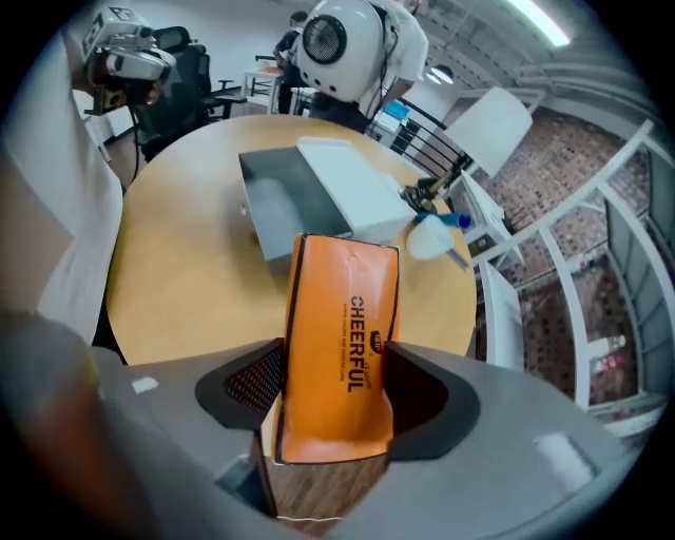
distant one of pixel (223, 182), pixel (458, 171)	Pixel (458, 171)
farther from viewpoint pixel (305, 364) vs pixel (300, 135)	Pixel (300, 135)
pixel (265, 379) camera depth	6.3 centimeters
